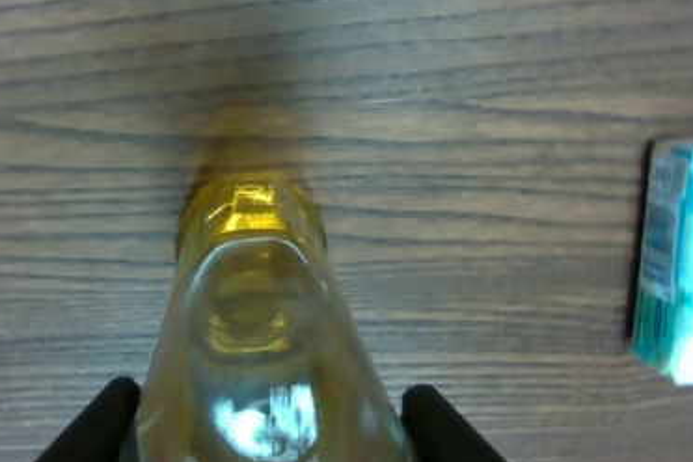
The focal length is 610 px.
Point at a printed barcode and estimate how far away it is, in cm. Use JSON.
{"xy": [660, 213], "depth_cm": 18.9}
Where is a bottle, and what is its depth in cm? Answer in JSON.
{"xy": [267, 446], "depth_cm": 7.5}
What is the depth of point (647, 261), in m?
0.197
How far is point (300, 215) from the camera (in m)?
0.188
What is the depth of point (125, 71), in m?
0.178
